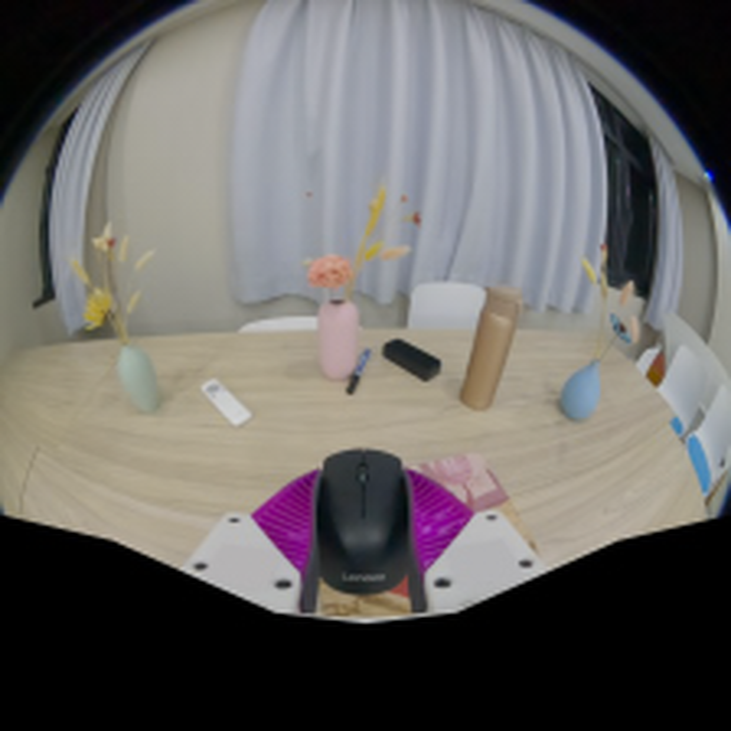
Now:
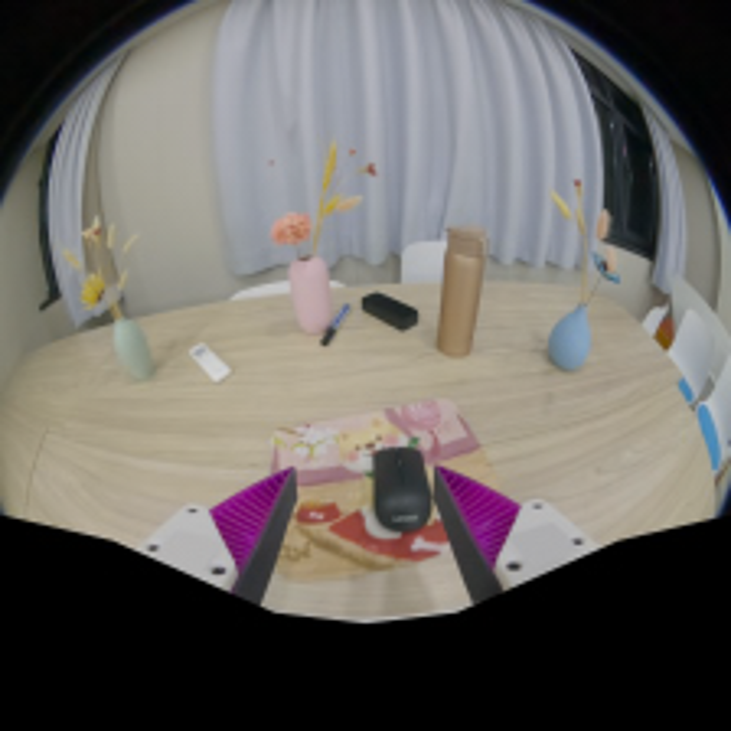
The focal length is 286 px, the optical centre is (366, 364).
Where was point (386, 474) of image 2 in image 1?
hidden
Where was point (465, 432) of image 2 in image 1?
[494, 485]
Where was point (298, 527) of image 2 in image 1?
hidden
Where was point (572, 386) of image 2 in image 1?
[581, 435]
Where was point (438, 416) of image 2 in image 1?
[470, 470]
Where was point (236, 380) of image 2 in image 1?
[257, 425]
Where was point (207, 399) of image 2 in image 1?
[227, 445]
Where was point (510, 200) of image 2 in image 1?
[519, 245]
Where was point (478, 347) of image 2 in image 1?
[498, 400]
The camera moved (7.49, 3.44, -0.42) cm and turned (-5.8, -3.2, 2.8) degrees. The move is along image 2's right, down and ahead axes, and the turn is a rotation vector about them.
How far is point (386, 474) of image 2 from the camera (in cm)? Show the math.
Match in image 1: hidden, so can't triangulate
Depth by eye ≈ 27.8 cm
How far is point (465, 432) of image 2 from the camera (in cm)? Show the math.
Match in image 1: (494, 485)
Lens distortion: too large to triangulate
Depth by eye ≈ 34.9 cm
